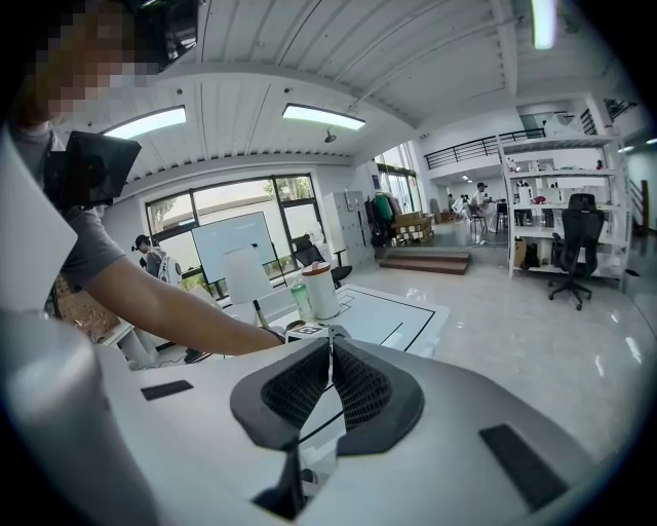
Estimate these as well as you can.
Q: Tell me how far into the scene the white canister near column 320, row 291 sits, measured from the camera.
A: about 62 cm
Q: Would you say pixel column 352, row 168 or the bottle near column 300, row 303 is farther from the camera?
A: pixel column 352, row 168
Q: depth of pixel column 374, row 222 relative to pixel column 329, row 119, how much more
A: about 217 cm
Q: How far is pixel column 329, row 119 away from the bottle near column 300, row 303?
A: about 219 cm
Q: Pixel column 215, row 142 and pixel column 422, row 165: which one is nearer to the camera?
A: pixel column 215, row 142
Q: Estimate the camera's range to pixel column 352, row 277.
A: about 327 cm
